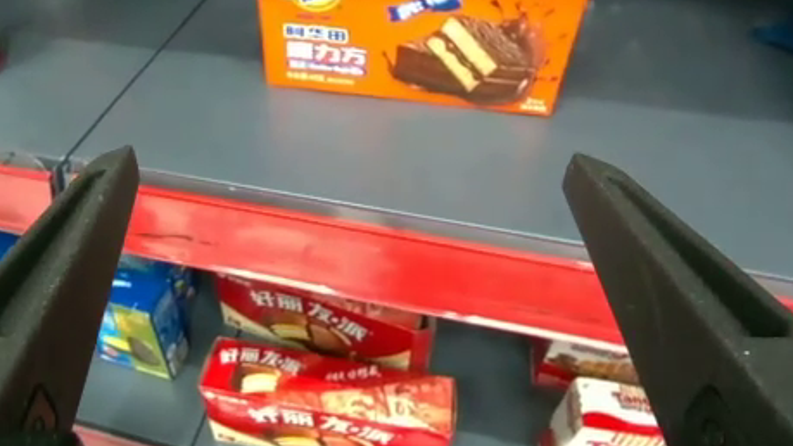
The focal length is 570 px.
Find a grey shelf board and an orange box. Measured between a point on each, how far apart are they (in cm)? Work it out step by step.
Grey shelf board: at (723, 116), depth ~ 34.4 cm
Orange box: at (424, 2), depth ~ 31.5 cm
Offset in the image plane ~ 19.7 cm
Depth offset = 34.4 - 31.5 = 2.9 cm
Total distance = sqrt(offset in the image plane**2 + depth offset**2) = sqrt(19.7**2 + 2.9**2) = 19.9 cm
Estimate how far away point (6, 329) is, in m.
0.08
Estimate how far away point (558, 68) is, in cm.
32.6
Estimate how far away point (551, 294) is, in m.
0.27
